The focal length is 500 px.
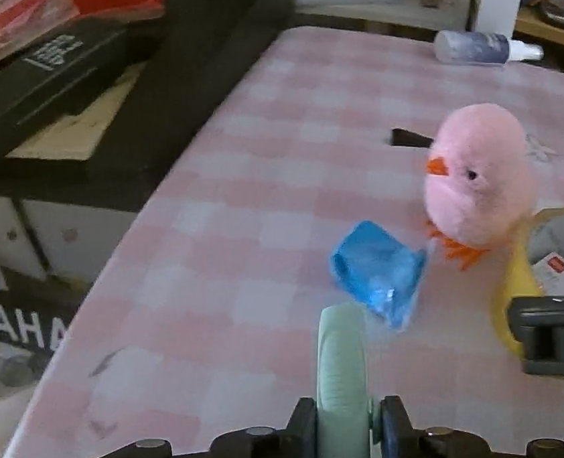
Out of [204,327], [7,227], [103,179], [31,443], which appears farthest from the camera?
[7,227]

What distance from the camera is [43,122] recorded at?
13.41 inches

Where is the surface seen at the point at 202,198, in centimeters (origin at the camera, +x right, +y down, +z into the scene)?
(-4.8, -1.9, 30.0)

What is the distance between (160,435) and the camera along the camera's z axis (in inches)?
7.45

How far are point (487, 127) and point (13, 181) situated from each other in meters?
0.32

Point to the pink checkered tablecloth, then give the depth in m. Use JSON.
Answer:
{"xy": [246, 202], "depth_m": 0.295}

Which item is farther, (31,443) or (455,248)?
(455,248)

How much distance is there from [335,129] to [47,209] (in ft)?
2.58

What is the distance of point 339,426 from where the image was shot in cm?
11.3

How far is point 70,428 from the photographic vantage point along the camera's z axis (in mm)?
191

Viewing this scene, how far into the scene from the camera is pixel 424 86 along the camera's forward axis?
1.344 feet

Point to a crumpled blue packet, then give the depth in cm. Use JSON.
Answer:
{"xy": [378, 272], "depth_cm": 22.5}

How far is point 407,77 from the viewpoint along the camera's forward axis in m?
0.42

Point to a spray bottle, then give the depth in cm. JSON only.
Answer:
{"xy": [480, 47], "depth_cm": 43.2}

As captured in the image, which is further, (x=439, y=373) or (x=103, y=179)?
(x=103, y=179)

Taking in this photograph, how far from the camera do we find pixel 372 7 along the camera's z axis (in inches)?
22.30

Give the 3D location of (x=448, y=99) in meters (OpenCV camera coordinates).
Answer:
(0.135, -0.111, 0.393)

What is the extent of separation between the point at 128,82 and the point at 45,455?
0.29 metres

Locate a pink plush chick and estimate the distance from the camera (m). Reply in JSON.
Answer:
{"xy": [480, 182], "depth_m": 0.211}

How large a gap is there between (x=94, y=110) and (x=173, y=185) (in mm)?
110

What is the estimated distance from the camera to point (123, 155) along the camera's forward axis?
1.055ft
